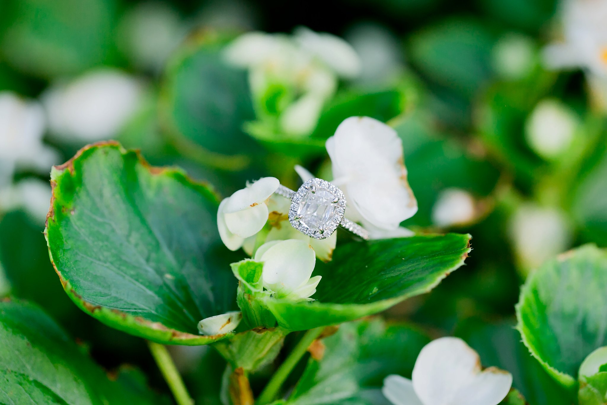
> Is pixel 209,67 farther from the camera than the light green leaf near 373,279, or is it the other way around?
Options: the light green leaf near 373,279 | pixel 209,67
pixel 209,67
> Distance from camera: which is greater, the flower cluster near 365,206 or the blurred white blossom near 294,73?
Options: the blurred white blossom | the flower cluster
the blurred white blossom
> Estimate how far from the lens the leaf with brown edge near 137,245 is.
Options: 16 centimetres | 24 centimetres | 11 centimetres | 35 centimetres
16 centimetres
